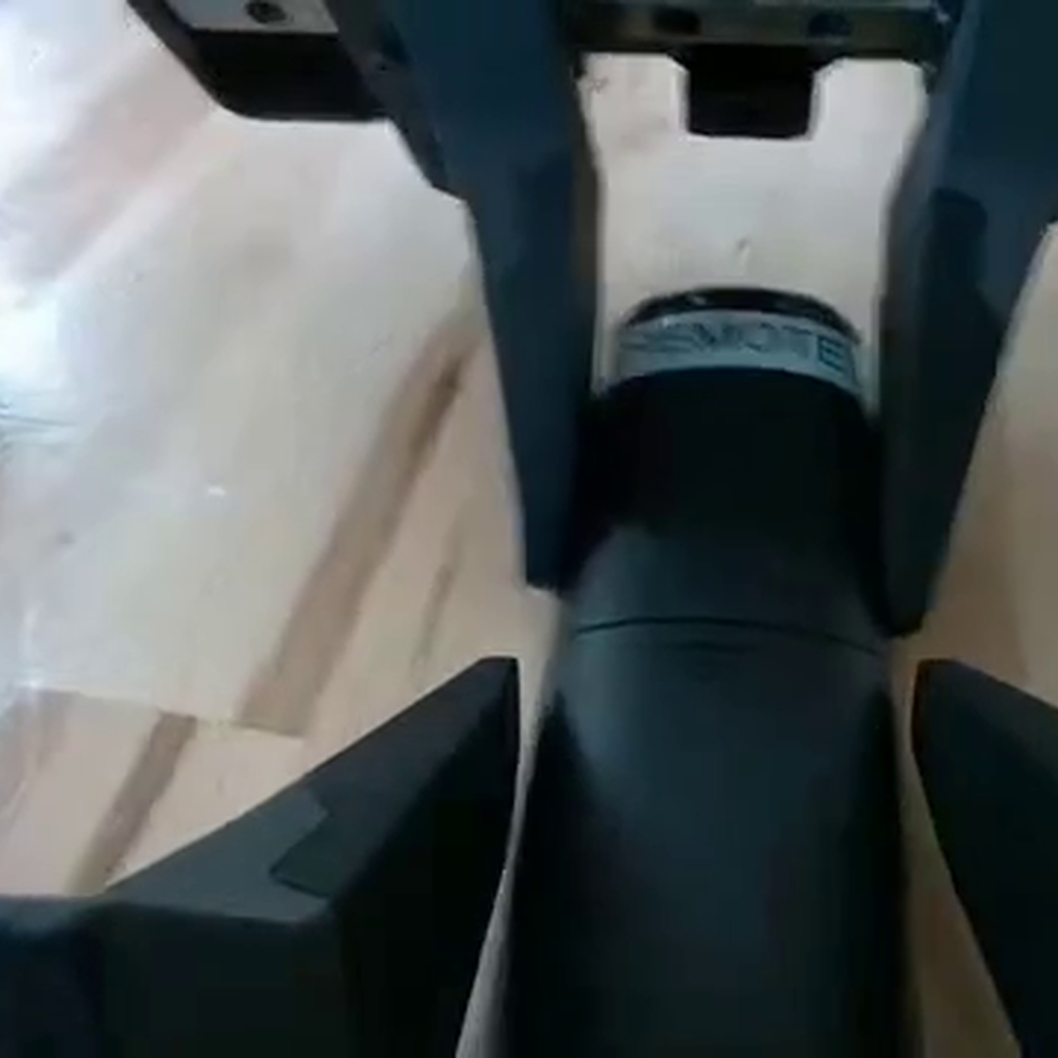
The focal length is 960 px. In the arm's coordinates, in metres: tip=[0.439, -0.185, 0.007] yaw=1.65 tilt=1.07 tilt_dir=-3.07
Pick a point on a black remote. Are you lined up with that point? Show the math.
Black remote: at (715, 677)
Where the gripper would land if lowered vertically: (715, 703)
Gap right in the image ≈ -0.001 m
Gap up in the image ≈ -0.004 m
Image right, in the arm's axes = (cos(yaw), sin(yaw)) = (cos(1.65), sin(1.65)) = (-0.079, 0.997)
Image up, in the arm's axes = (-sin(yaw), cos(yaw)) = (-0.997, -0.079)
Move = gap right × image right + gap up × image up = -0.001 × (-0.079, 0.997) + (-0.004) × (-0.997, -0.079) = (0.004, -0.001) m
New position = tip + move = (0.439, -0.185) + (0.004, -0.001) = (0.443, -0.186) m
Distance to move = √(0.004² + (-0.001)²) = 0.004 m
Lined up (within 0.02 m)? 0.004 < 0.02, so yes
